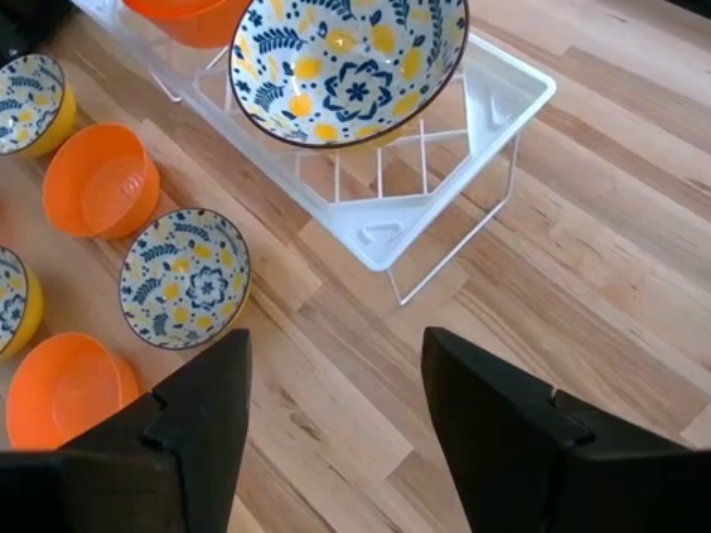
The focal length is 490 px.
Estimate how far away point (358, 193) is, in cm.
43.2
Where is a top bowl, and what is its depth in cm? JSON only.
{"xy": [26, 108], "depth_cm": 56.0}
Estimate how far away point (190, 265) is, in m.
0.447
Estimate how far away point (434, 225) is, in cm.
40.5
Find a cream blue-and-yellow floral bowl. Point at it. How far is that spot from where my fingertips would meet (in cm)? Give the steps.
Where the fingertips would meet: pixel (346, 347), depth ≈ 10.9 cm
Cream blue-and-yellow floral bowl: pixel (186, 270), depth ≈ 44.7 cm
Forward = object depth - fingertip depth = 44.7 - 10.9 = 33.8 cm
Right of the fingertips ≈ -11.5 cm
Down from the fingertips ≈ -1.3 cm
Total distance = √(forward² + right² + down²) = √(33.8² + (-11.5)² + (-1.3)²) = 35.7 cm
